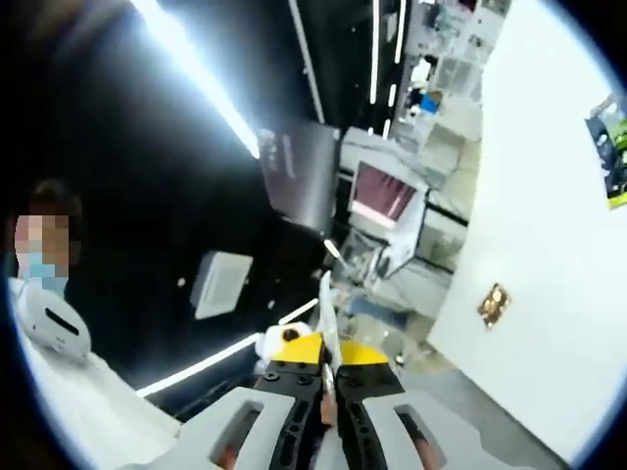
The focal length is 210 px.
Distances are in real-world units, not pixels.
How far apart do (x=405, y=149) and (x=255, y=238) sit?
325.2cm

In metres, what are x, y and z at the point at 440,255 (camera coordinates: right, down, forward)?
(1.209, 0.110, 1.981)

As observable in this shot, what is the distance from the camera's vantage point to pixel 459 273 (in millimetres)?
420

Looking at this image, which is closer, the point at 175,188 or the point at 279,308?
the point at 175,188

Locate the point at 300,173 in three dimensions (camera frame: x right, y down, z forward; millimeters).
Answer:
(-100, -268, 750)

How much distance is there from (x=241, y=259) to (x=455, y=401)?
2755 mm

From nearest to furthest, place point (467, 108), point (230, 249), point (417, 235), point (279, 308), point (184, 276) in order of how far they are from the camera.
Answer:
point (417, 235)
point (467, 108)
point (184, 276)
point (230, 249)
point (279, 308)

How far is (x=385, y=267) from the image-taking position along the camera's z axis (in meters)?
0.783

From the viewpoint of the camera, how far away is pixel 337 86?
10.195ft

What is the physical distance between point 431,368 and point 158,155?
310.3cm

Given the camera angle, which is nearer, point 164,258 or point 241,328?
point 164,258

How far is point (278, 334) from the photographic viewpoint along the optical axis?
23.7 cm

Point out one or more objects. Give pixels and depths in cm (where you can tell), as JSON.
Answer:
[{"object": "gold sachet", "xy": [493, 305], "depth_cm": 24.4}, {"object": "thin white sachet", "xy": [326, 299]}, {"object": "green-black packet", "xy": [611, 147]}, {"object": "table", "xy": [529, 245]}]

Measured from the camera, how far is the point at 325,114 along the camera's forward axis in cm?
333.3

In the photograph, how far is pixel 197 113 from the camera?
4.701 feet

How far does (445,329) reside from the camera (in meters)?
0.369

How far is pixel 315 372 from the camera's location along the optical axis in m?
0.073

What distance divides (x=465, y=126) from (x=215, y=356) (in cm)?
555.7
